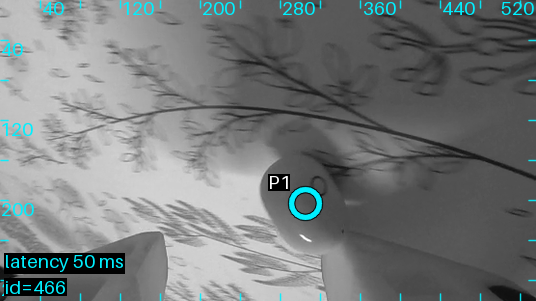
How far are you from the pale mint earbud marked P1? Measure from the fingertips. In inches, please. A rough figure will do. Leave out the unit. 1
